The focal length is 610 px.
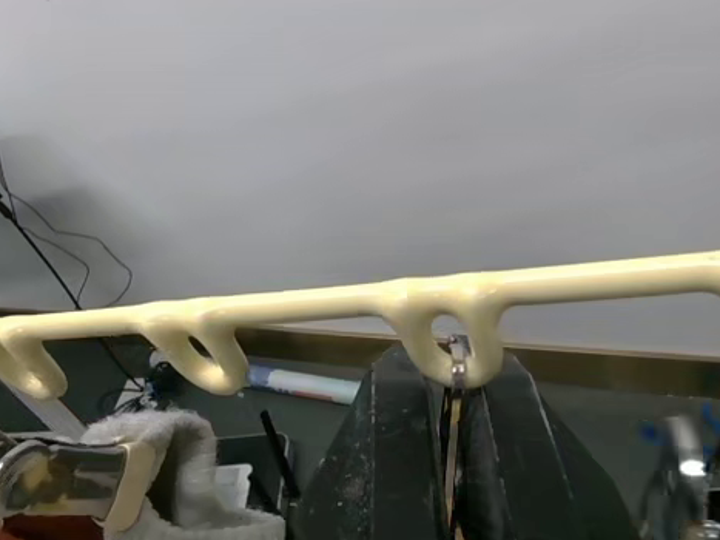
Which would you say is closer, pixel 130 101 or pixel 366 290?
pixel 366 290

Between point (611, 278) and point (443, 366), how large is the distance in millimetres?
24

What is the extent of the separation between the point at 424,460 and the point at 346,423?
1.3 cm

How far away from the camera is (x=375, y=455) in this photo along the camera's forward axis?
0.221ft

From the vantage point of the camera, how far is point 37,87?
0.943 meters

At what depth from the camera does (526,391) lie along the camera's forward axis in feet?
0.251

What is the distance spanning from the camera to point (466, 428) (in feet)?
0.252

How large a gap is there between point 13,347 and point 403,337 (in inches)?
2.57

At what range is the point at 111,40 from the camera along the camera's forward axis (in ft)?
2.786

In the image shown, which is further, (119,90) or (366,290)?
(119,90)

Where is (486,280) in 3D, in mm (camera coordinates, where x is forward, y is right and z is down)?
(78, 16, 1)

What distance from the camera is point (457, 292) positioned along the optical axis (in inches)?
3.06

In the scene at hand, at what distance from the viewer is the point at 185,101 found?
2.875 ft

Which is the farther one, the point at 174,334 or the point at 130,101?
the point at 130,101

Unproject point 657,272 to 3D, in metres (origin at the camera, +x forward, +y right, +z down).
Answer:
(0.069, 0.035, 0.000)

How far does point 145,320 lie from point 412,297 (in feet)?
0.141

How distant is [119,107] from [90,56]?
0.078m

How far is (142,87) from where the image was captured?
2.901ft

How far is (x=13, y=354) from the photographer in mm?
101

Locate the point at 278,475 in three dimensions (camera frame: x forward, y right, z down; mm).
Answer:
(989, -134, 340)

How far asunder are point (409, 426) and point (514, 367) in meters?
0.019
